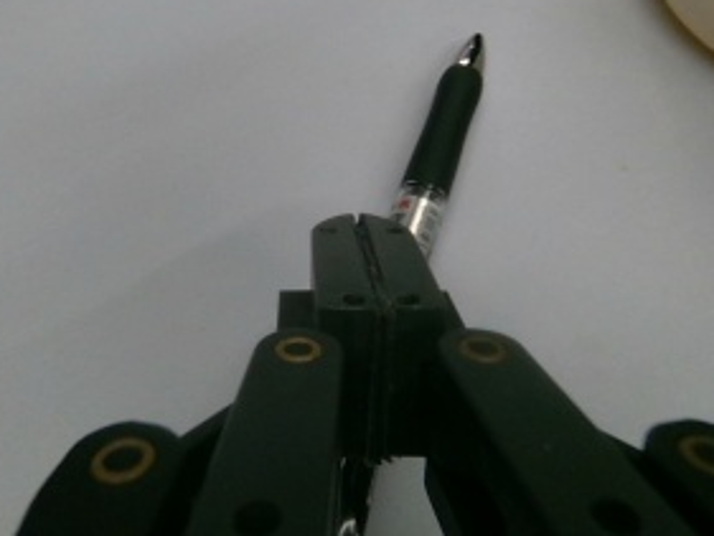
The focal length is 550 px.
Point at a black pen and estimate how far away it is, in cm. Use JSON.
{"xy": [417, 209], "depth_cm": 12.5}
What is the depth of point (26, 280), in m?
0.12
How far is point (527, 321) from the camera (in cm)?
12.4
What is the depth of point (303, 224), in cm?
13.2
